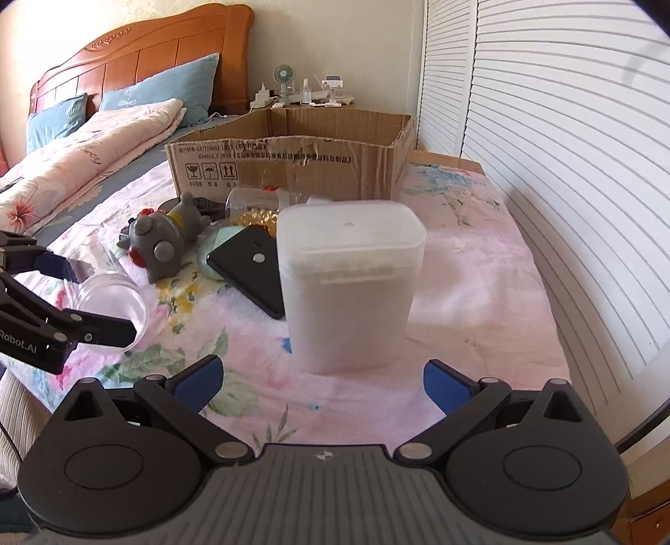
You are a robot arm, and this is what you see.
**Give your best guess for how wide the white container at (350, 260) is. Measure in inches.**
2.4 inches

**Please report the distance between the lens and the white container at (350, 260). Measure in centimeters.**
12.3 centimeters

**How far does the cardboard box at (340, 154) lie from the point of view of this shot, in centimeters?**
25.3 centimeters

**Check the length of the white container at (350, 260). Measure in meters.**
0.088 meters

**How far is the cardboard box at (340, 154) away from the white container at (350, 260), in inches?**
6.5 inches

